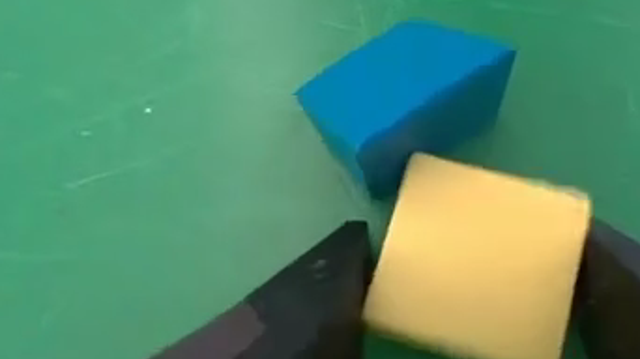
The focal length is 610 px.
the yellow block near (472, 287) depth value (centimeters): 9.1
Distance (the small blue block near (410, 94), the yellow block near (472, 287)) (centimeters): 3.1
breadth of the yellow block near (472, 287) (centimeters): 2.9
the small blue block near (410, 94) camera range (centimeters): 9.3
